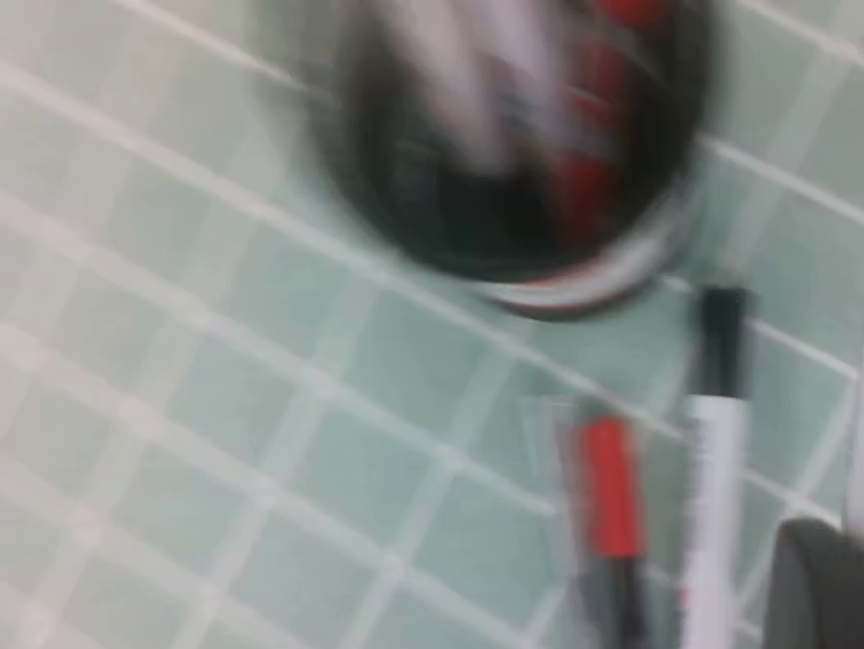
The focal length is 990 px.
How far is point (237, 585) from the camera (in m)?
0.321
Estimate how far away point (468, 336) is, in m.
0.307
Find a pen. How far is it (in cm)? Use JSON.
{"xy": [716, 409], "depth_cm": 28.0}
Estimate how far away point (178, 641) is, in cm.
32.4
